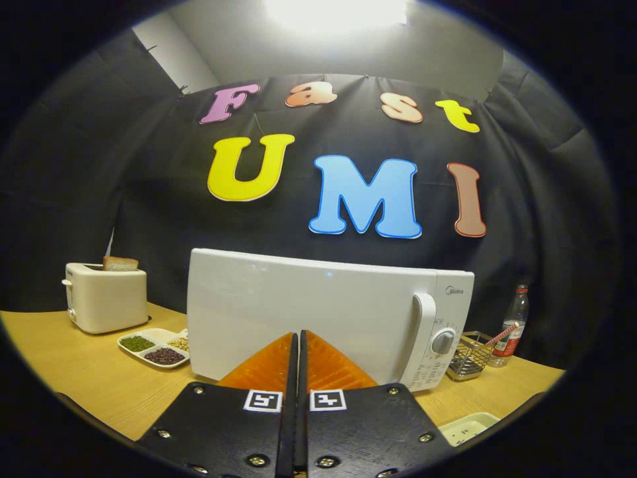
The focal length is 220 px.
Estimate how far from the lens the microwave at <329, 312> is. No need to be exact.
The depth is 9 in.

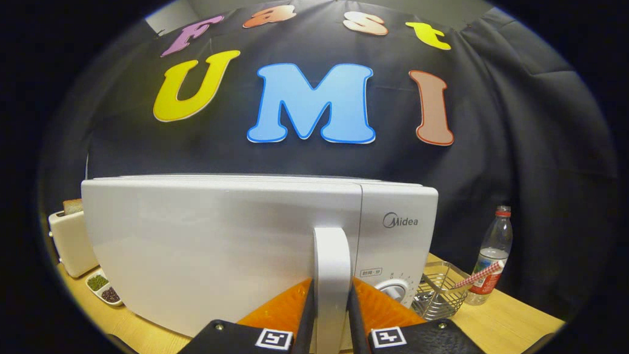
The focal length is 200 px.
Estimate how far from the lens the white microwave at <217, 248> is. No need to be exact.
The depth is 5 in.

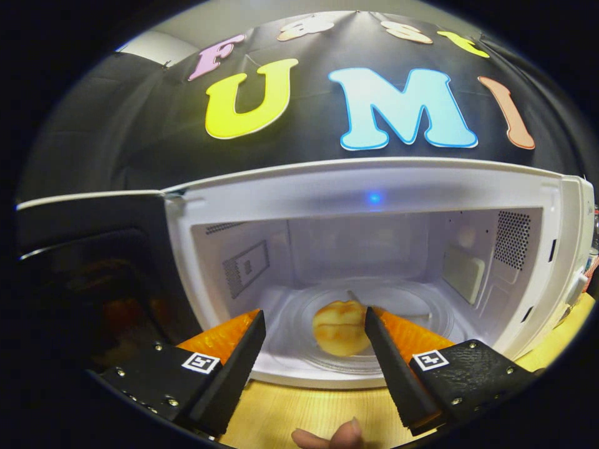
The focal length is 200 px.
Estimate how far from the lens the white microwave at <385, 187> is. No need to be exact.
The depth is 4 in.

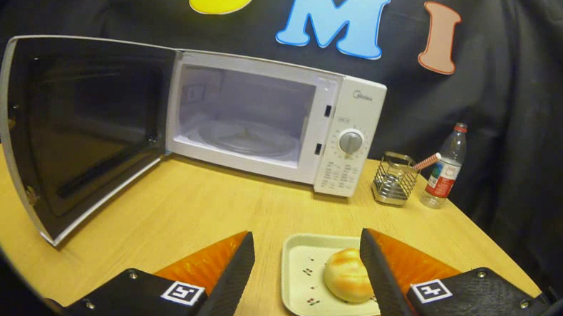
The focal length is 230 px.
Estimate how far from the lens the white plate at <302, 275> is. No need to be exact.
The depth is 9 in.

